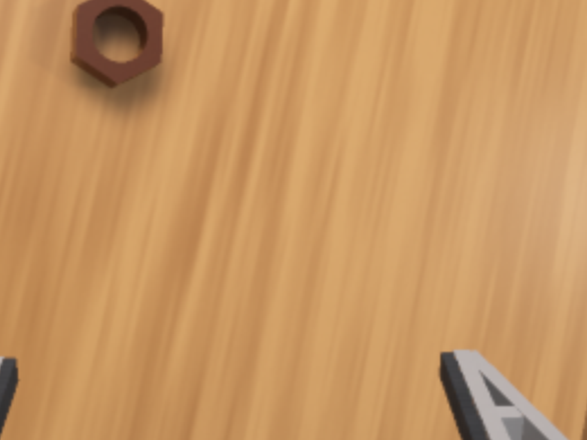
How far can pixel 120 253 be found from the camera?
23.8cm

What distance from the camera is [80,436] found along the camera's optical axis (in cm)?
23.6

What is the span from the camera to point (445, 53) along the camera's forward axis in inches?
10.43

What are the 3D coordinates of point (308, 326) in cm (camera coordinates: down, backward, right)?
(2.6, -25.3, 0.3)

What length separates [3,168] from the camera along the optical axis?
0.230 m

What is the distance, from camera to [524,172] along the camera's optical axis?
0.894ft

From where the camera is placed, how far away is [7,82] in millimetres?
230

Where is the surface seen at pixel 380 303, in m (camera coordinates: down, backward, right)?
(0.021, -0.260, 0.021)

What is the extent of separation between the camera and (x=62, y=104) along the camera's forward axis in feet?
0.767

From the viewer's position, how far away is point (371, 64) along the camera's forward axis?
0.847ft

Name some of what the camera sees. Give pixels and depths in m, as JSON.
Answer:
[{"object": "nut", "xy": [132, 12], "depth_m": 0.231}]
